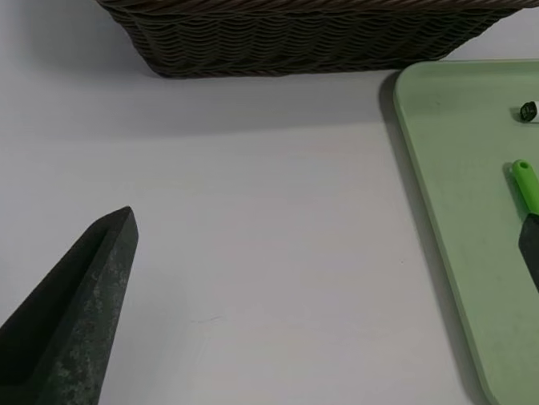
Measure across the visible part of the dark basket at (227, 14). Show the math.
True span ≈ 24.0 cm
Edges: (111, 15), (508, 15)
Span in the image = 508 - 111 = 397 px
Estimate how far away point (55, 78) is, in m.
0.353
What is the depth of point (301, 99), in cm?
37.4
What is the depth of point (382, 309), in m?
0.313
